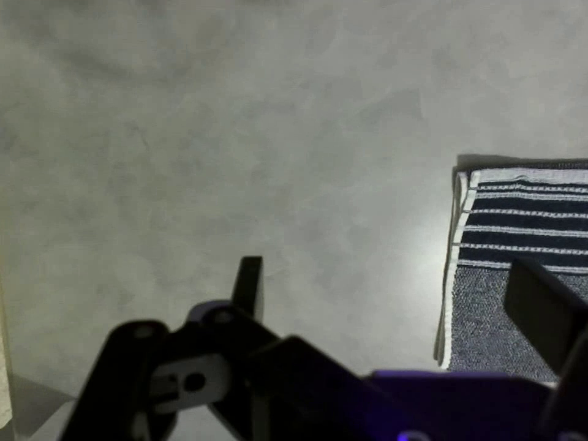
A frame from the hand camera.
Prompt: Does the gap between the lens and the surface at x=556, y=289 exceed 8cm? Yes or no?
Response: Yes.

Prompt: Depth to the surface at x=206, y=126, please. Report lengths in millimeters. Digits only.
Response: 510

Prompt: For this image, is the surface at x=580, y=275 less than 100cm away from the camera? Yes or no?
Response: Yes.

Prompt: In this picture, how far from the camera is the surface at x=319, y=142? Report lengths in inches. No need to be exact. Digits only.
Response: 19

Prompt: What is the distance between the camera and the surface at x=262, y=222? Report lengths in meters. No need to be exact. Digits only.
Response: 0.52

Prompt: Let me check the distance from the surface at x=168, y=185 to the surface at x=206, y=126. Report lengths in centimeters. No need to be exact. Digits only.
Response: 8

